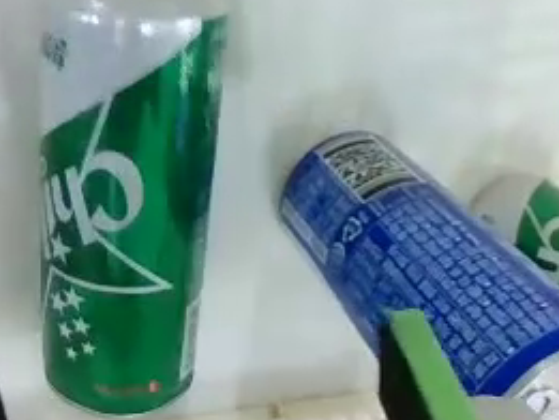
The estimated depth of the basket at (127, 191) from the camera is 8.4 inches.
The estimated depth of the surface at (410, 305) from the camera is 8.5 inches.
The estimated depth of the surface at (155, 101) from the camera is 8.1 inches.
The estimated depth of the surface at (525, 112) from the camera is 12.1 inches.
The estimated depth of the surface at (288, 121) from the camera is 10.7 inches.
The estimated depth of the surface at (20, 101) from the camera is 9.3 inches.
